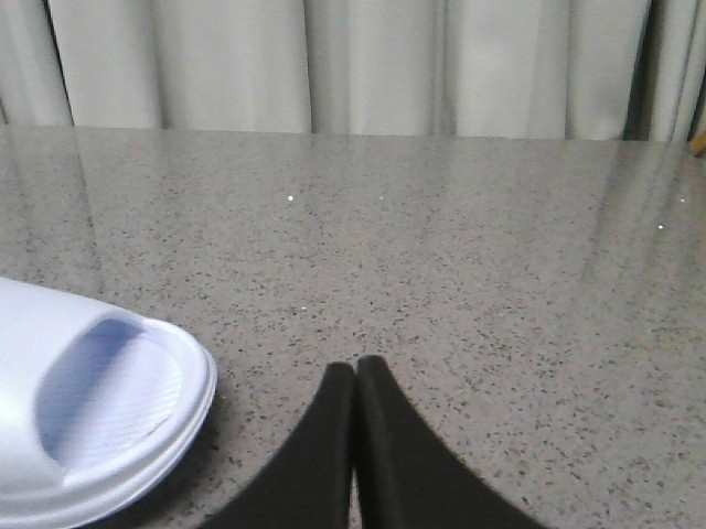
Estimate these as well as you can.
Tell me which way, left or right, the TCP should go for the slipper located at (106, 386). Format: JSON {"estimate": "left"}
